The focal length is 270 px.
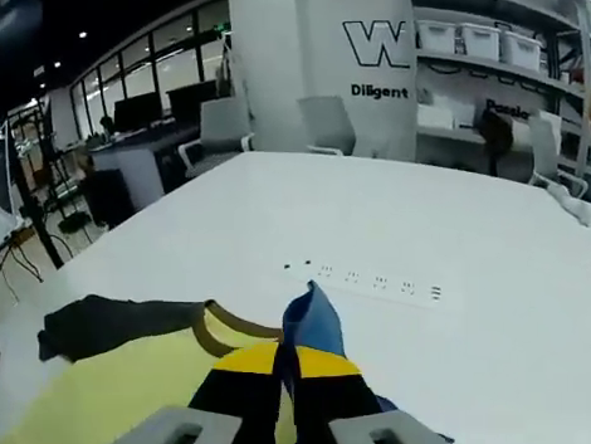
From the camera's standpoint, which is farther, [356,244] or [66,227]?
[66,227]

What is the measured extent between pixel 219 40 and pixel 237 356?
3.770 metres

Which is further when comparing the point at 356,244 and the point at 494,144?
the point at 494,144

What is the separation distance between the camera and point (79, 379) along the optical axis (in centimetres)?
20.9

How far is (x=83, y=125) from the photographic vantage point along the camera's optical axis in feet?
14.063

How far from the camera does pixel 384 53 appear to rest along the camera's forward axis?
1943 mm

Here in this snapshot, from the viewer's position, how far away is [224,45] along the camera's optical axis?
2021mm

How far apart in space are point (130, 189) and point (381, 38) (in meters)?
2.662

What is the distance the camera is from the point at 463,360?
0.232m

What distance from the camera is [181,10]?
2.593 metres

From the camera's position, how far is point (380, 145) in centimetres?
235.5

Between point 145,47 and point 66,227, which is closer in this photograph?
point 66,227

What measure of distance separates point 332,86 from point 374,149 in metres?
0.717

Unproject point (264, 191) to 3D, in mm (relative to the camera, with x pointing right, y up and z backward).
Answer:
(-79, 78, -678)

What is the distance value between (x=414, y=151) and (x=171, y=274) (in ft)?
5.842

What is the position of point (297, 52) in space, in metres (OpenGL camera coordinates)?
(0.039, 1.485, -1.983)

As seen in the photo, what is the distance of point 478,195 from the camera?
585mm

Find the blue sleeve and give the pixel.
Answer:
(312, 317)
